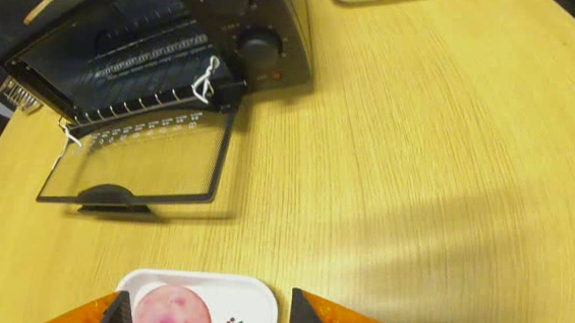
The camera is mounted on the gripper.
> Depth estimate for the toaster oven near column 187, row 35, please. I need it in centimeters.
40.1
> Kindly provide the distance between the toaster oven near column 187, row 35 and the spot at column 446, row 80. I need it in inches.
12.7
